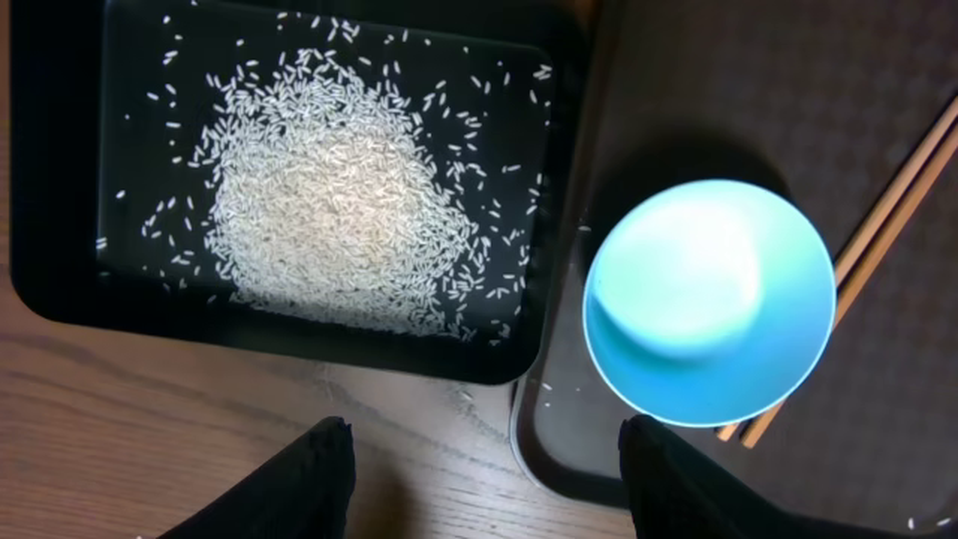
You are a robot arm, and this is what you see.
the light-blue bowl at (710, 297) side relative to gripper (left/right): Right
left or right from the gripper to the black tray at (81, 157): Left
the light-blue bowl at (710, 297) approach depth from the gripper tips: 169mm
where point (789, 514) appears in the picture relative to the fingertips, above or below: Below
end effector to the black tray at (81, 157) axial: 192mm
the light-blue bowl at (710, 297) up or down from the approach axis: Down
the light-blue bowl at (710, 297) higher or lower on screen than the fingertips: Higher
